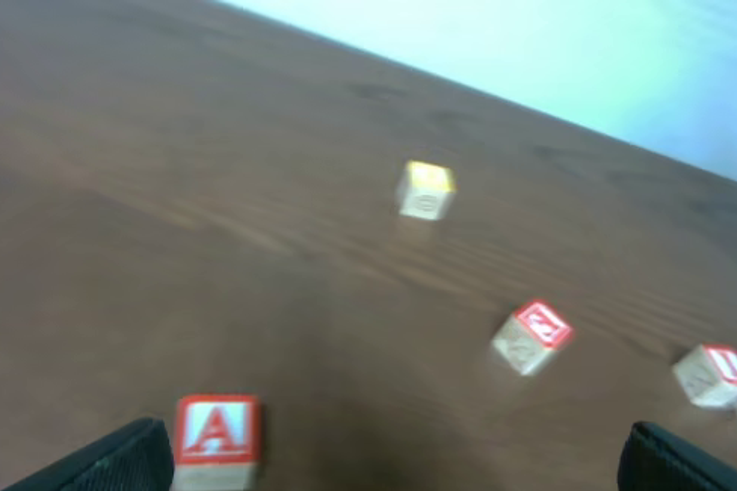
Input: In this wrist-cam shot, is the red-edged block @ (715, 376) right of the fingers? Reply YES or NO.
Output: YES.
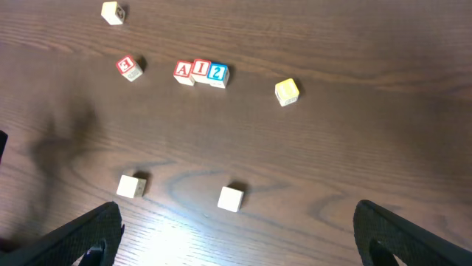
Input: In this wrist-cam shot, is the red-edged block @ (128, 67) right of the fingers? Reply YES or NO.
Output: NO.
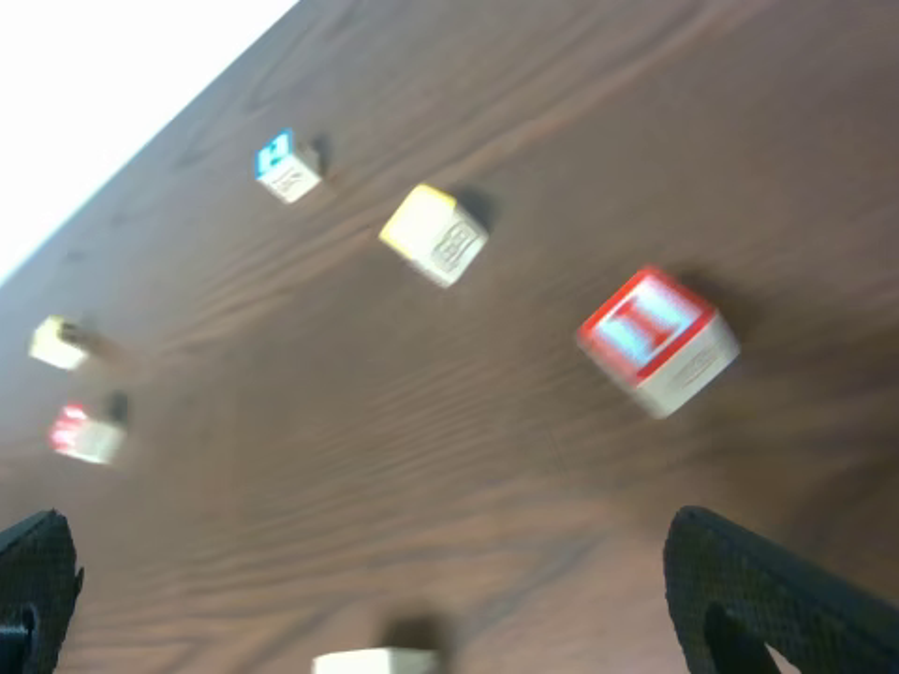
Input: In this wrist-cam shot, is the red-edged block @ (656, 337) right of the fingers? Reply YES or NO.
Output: YES.
